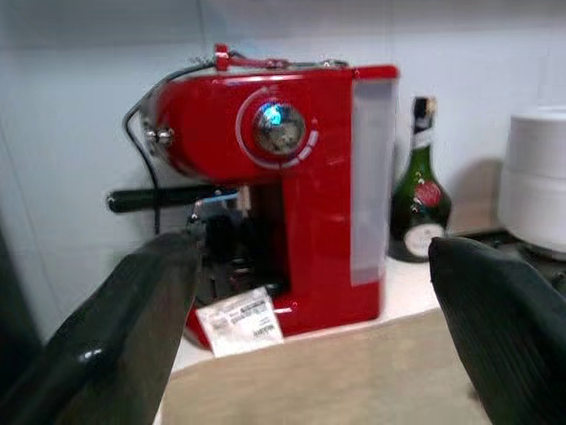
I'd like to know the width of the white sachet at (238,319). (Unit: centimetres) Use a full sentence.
From the image, the width of the white sachet at (238,319) is estimated at 7.6 cm.
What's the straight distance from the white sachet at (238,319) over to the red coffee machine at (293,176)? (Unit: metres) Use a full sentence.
Measured point to point, the white sachet at (238,319) and the red coffee machine at (293,176) are 0.158 m apart.
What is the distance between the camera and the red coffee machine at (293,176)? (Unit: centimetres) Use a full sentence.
The red coffee machine at (293,176) lies at roughly 35.3 cm from the camera.
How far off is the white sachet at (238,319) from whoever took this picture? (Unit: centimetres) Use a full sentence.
The white sachet at (238,319) is at a depth of 37.7 cm.
